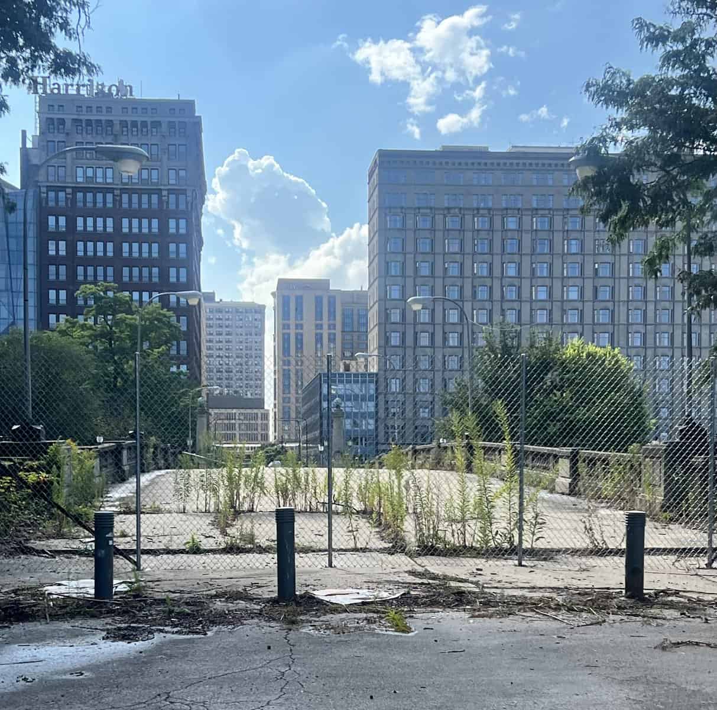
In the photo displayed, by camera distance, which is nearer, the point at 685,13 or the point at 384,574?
the point at 384,574

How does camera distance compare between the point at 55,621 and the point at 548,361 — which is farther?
the point at 548,361

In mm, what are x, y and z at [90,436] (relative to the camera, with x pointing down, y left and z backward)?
(2022, 6661, -19188)

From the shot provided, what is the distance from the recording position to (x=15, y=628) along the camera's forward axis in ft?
20.7

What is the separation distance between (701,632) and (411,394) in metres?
5.15

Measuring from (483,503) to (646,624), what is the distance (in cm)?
345

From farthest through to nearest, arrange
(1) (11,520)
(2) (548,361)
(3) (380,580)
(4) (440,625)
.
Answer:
(2) (548,361), (1) (11,520), (3) (380,580), (4) (440,625)

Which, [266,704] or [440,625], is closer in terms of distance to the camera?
[266,704]

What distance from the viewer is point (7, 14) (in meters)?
10.4

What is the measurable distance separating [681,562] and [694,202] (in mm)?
10589

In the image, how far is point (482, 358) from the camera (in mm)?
32438

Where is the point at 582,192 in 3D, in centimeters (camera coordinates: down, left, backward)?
(-332, -458, -1577)

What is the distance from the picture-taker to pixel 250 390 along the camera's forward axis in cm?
1072

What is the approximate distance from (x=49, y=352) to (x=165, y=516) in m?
27.2

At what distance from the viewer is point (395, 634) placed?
620 cm

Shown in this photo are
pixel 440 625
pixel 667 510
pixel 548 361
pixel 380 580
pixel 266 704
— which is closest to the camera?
pixel 266 704

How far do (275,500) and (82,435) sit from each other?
6.45 meters

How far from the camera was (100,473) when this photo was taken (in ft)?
49.3

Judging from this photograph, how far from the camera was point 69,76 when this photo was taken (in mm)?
11539

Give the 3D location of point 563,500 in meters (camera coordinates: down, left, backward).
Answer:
(3.09, -4.33, -16.34)

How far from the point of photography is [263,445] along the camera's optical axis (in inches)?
559

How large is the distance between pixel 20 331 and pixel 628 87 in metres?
44.3

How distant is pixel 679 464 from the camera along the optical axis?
13.0 metres
